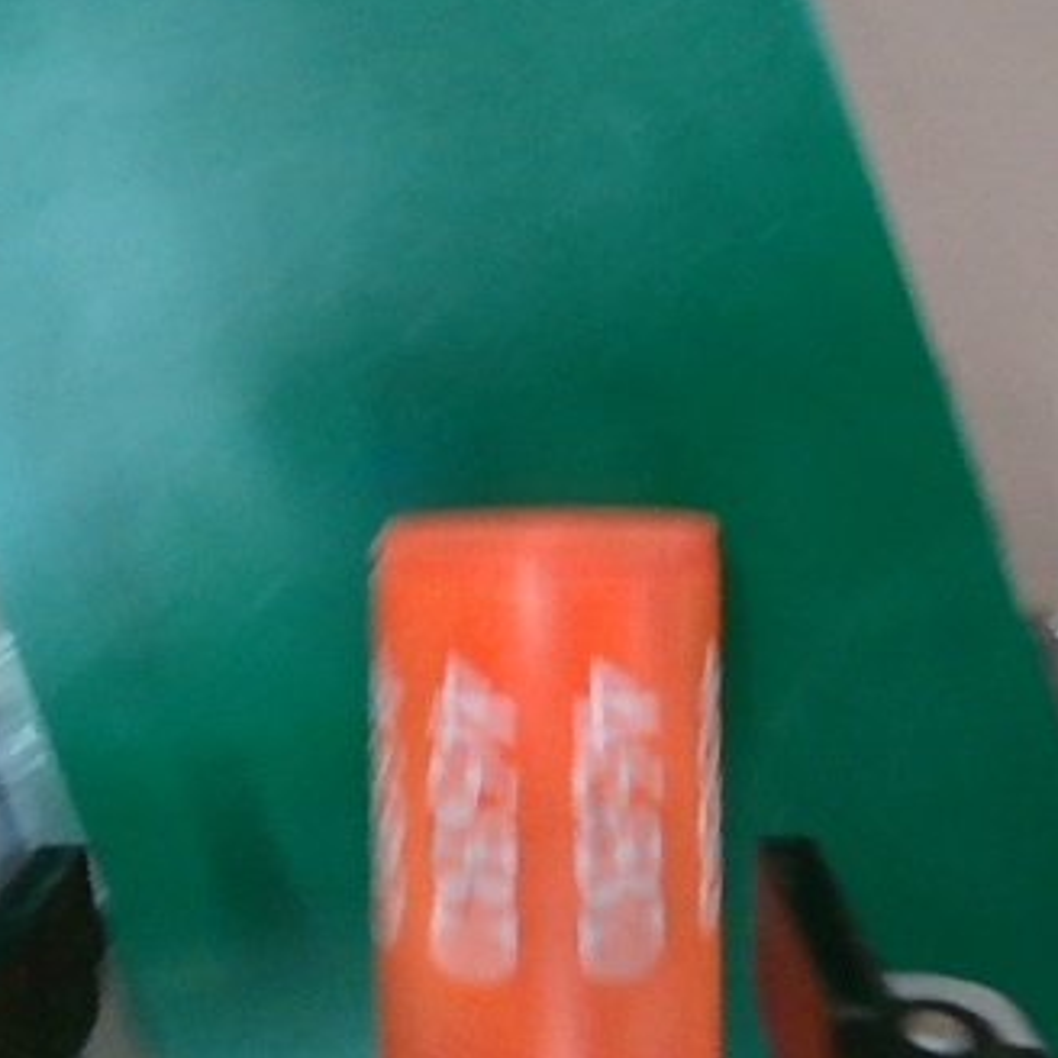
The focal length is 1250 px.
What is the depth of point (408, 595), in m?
0.150
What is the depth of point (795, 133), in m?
0.189
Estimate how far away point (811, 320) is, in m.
0.189
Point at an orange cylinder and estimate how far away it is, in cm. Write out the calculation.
Position in the image: (546, 730)
Endpoints: (375, 838), (717, 838)
Span in the image = 717 - 375 = 342 px
Physical span ~ 4.1 cm
Depth = focal length * physical span / span in the image = 1250 * 4.1 / 342 = 15.0 cm
